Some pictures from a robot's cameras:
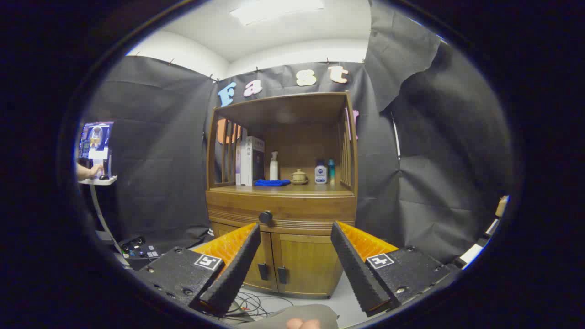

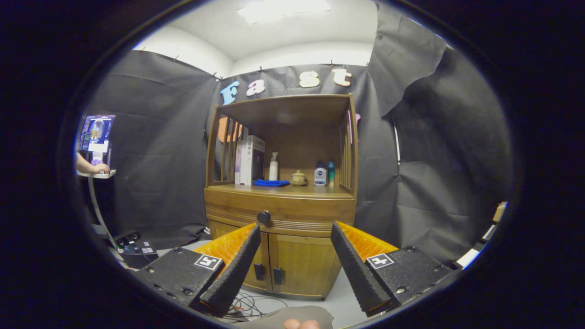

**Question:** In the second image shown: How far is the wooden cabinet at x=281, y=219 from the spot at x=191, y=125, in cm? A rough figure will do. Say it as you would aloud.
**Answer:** One hundred thirty-one centimetres

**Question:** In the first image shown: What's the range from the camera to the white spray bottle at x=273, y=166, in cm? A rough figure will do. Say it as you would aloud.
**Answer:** Seventy-nine centimetres

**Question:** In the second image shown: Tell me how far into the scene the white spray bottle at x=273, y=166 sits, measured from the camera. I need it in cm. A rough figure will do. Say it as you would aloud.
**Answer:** Seventy-nine centimetres

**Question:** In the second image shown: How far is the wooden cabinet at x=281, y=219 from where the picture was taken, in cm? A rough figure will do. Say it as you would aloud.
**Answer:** Forty-four centimetres

